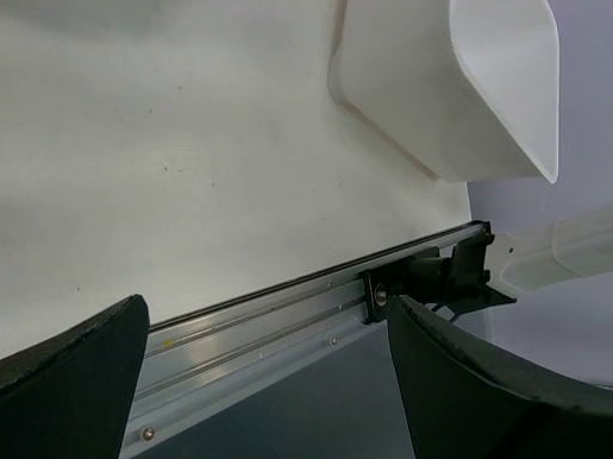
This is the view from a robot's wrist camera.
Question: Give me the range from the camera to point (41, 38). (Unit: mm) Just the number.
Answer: 326

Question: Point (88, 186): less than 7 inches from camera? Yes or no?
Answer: No

